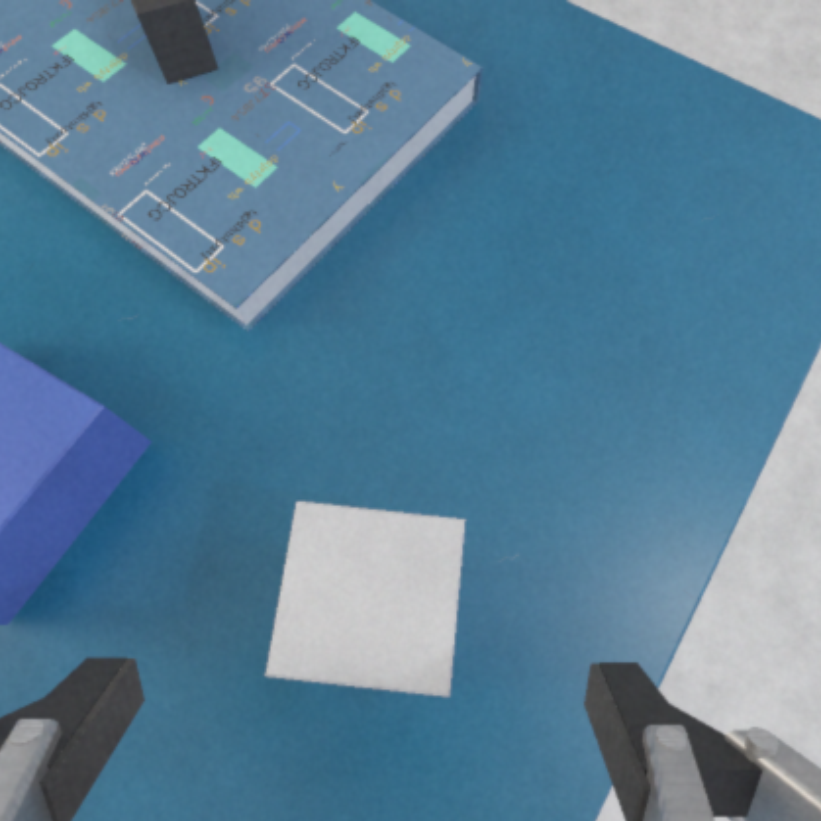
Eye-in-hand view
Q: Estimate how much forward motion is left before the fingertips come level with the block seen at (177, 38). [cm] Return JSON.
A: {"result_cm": 18}
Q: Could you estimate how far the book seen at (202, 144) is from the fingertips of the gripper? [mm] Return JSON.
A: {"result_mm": 219}
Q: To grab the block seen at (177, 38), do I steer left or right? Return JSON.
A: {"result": "left"}
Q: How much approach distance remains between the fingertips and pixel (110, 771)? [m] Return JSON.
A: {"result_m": 0.04}
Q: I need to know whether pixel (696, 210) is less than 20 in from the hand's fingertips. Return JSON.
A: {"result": true}
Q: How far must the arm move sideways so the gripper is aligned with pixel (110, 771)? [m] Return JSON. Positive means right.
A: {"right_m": -0.09}
